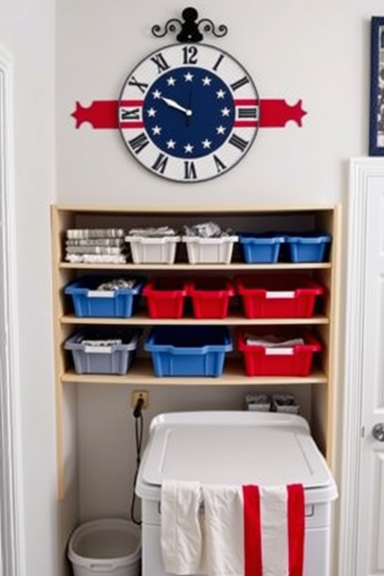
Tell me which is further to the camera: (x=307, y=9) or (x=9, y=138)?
(x=307, y=9)

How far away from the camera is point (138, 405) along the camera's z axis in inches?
91.9

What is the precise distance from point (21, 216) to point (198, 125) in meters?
0.82

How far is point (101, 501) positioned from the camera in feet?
7.89

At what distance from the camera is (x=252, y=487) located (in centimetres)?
173

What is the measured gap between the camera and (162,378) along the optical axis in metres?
2.11

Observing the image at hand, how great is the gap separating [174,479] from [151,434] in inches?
15.1

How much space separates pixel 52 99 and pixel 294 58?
0.93m

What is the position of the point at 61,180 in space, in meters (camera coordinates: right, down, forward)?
(-0.50, -0.41, 2.20)

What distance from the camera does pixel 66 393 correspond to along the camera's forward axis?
2193 mm

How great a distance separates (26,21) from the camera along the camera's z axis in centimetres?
176

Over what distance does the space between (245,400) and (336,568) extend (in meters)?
0.76

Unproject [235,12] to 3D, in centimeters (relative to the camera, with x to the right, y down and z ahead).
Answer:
(17, -104, 216)

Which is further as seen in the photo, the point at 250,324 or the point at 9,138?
the point at 250,324

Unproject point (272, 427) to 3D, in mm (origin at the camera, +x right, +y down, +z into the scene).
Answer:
(311, 540, 2201)

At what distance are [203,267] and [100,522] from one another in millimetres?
1180

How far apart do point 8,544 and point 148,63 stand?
171 centimetres

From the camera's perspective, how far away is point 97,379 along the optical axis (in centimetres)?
211

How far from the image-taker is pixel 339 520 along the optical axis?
227cm

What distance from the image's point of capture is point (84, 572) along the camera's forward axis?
2.11m

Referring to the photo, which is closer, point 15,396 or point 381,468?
point 15,396
